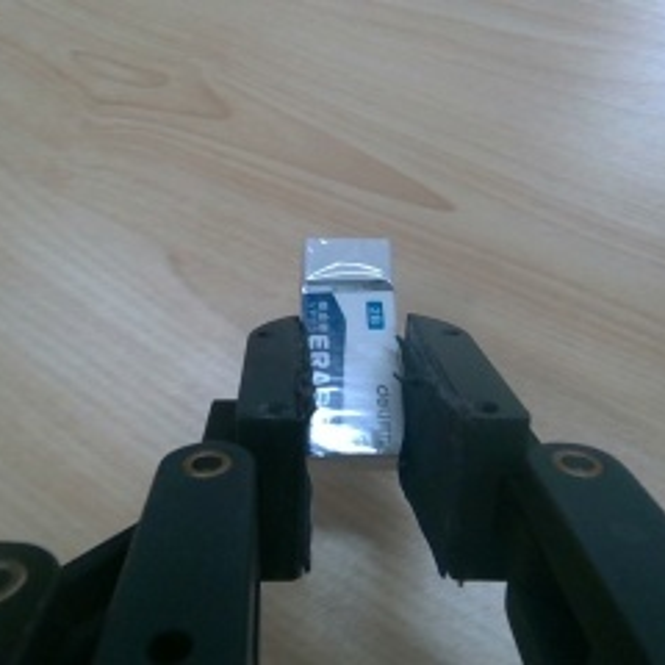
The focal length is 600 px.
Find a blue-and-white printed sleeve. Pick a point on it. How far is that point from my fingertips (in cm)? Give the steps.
Where the fingertips would meet: pixel (348, 367), depth ≈ 11.2 cm
Blue-and-white printed sleeve: pixel (344, 356), depth ≈ 9.2 cm
Forward = object depth − fingertip depth = 9.2 − 11.2 = -2.0 cm
Right of the fingertips ≈ -0.2 cm
Down from the fingertips ≈ -0.3 cm
Distance = √(forward² + right² + down²) = √((-2.0)² + (-0.2)² + (-0.3)²) = 2.0 cm
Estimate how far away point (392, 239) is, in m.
0.16
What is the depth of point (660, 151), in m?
0.17
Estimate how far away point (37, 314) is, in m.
0.15
